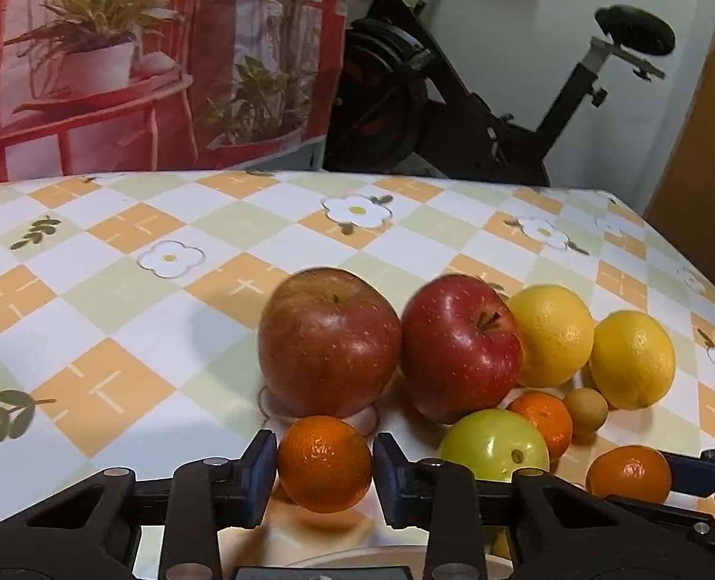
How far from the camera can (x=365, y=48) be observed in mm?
1157

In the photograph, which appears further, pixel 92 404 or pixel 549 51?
pixel 549 51

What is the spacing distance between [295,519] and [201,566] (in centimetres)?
11.3

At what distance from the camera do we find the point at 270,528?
153 mm

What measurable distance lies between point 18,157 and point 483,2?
51.47 inches

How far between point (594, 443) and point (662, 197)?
70.9cm

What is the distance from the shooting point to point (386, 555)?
0.127 metres

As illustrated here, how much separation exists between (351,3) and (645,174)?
987mm

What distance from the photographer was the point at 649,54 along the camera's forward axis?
31.31 inches

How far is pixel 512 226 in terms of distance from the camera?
0.392m

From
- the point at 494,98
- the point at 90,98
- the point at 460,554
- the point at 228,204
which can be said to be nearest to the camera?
the point at 460,554

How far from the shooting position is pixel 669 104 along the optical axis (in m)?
1.001

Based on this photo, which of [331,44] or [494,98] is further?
[494,98]

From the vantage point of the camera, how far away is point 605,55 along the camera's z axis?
2.817 feet

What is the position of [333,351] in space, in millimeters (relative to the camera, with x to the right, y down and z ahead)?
(-9, 23, 170)

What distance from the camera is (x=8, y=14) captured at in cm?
40.7

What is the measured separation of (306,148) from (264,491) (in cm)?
122.1

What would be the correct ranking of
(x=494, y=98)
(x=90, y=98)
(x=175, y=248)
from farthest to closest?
(x=494, y=98)
(x=90, y=98)
(x=175, y=248)

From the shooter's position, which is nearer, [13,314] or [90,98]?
[13,314]

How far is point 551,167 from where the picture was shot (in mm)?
1305

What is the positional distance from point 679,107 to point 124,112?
1.390 m

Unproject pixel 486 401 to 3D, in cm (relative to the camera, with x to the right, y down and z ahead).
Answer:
(5.5, 4.6, 18.1)

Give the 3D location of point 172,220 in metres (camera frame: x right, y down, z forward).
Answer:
(-0.133, -0.052, 0.307)
